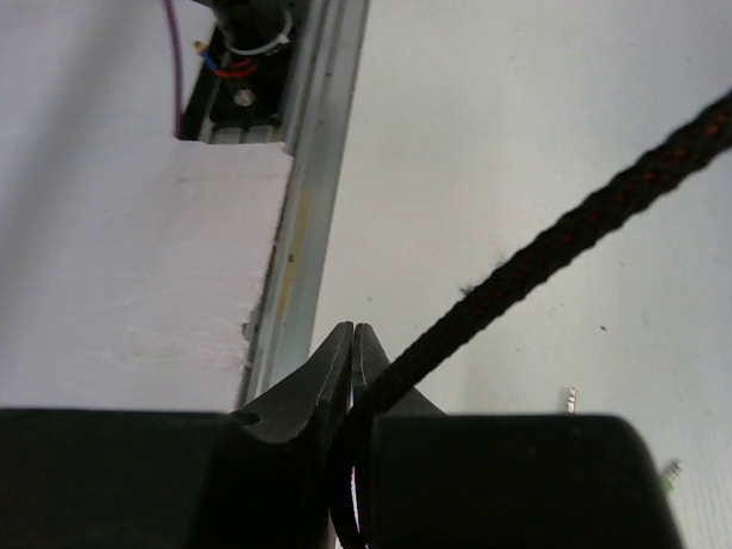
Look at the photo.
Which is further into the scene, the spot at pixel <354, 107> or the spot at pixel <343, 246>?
spot at pixel <354, 107>
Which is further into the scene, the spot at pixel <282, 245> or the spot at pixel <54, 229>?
spot at pixel <54, 229>
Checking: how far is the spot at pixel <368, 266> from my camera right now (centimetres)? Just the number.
33.3
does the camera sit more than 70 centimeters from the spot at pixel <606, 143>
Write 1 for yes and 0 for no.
0
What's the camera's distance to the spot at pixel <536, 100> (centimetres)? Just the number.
36.8
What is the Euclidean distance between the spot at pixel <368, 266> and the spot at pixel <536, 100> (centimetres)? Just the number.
19.0
